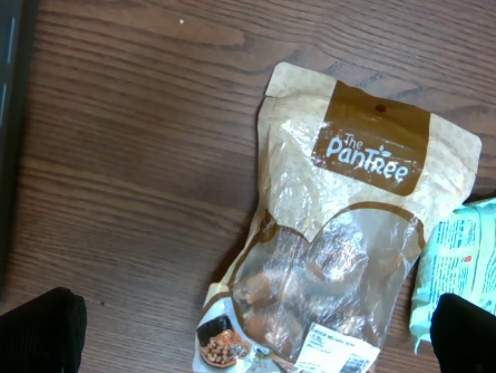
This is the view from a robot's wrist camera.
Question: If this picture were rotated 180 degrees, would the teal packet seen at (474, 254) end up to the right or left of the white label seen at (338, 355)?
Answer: left

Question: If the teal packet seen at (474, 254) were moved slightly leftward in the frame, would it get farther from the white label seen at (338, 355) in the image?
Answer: no

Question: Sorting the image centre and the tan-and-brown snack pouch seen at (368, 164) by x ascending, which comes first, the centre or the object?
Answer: the centre

